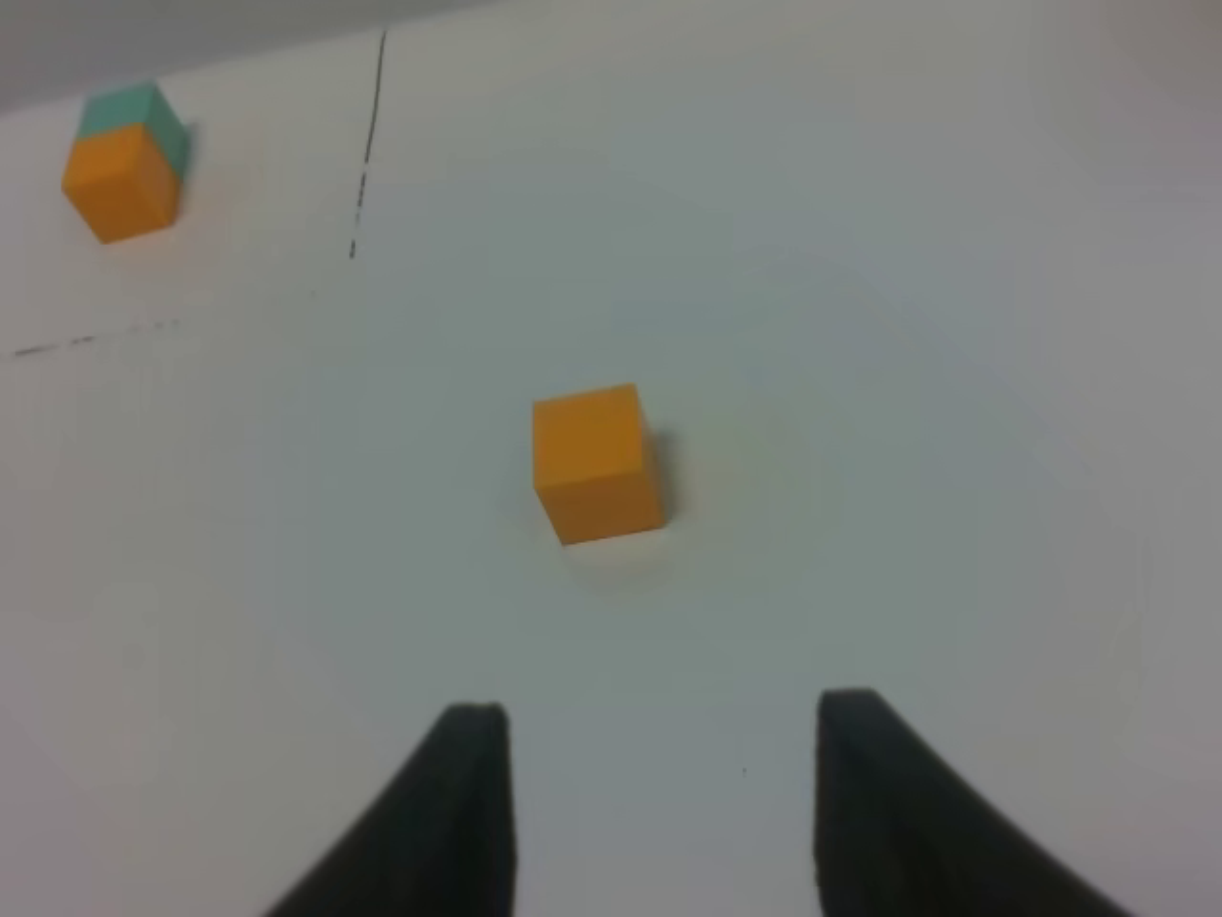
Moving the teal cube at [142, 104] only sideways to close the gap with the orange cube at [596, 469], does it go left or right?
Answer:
Right.
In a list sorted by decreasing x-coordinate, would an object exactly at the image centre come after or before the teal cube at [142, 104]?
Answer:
Before.
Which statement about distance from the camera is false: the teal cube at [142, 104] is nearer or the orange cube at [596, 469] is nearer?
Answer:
The teal cube is nearer.
